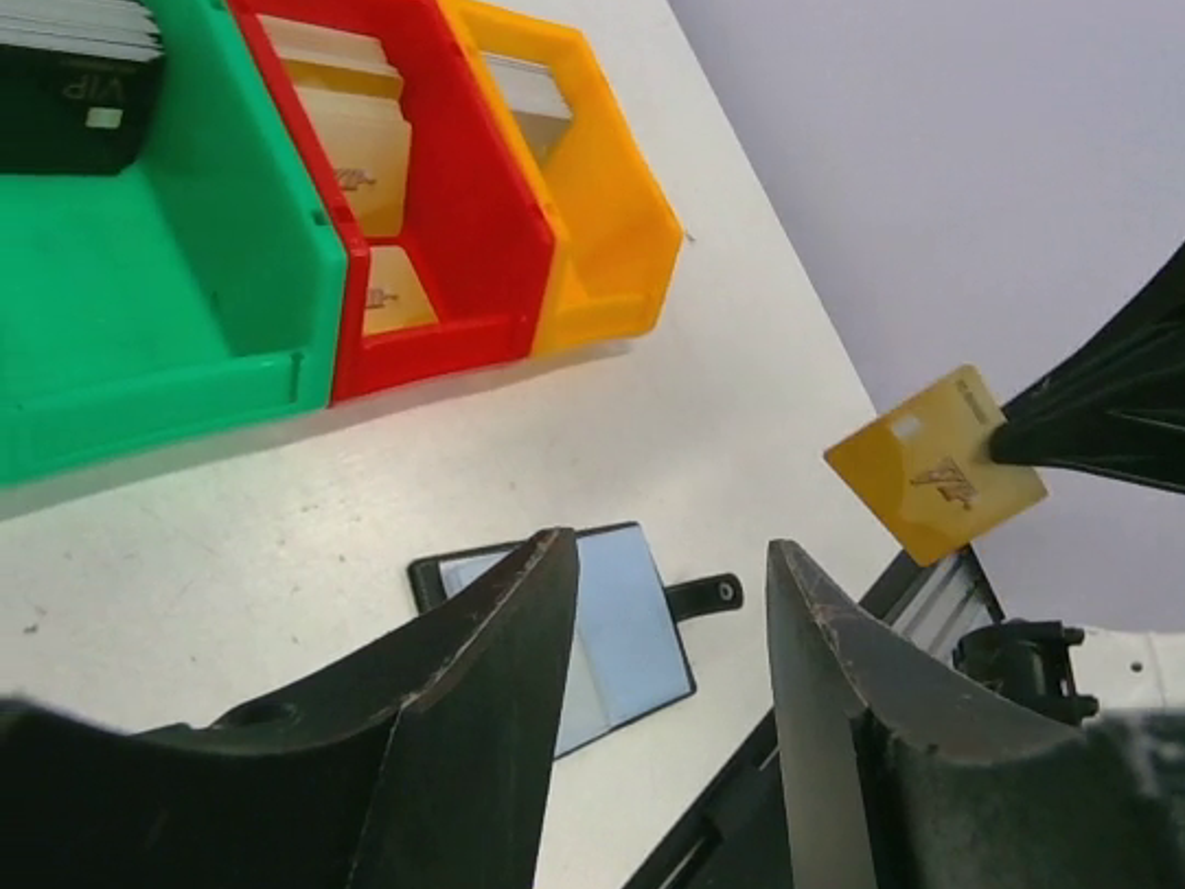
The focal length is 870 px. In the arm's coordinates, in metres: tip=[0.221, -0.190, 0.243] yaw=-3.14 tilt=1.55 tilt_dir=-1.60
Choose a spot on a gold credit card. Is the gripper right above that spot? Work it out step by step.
Gold credit card: pixel (916, 465)
Spot straight below the gripper: (147, 787)
Error right in the image ≈ 0.124 m
Error up in the image ≈ 0.093 m
Image right, in the arm's axes = (cos(yaw), sin(yaw)) = (cos(-3.14), sin(-3.14)) = (-1.000, -0.002)
Image up, in the arm's axes = (-sin(yaw), cos(yaw)) = (0.002, -1.000)
Move = error right × image right + error up × image up = 0.124 × (-1.000, -0.002) + 0.093 × (0.002, -1.000) = (-0.124, -0.093) m
New position = tip + move = (0.221, -0.190) + (-0.124, -0.093) = (0.097, -0.283) m
Length of the move = √((-0.124)² + (-0.093)²) = 0.155 m
Lined up (within 0.02 m)? 0.155 ≥ 0.02, so no
